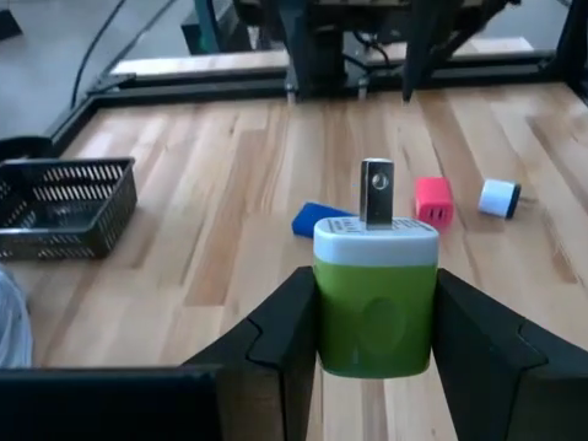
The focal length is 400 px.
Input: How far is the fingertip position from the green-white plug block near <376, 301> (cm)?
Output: 2.3 centimeters.
